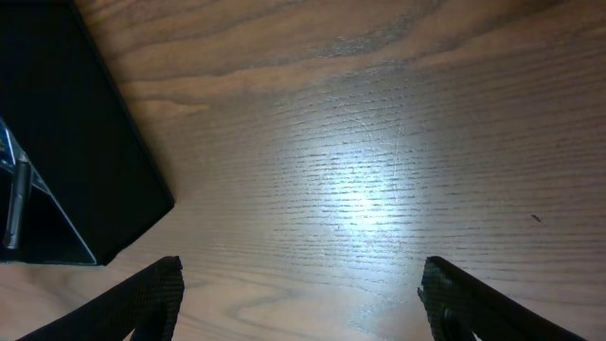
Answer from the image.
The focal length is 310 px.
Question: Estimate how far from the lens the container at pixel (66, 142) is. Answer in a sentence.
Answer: It's about 21.1 cm away.

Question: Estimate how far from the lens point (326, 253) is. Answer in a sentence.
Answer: It's about 24.9 cm away.

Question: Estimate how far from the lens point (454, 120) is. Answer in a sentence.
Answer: It's about 17.1 cm away.

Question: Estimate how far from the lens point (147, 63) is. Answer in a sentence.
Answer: It's about 22.6 cm away.

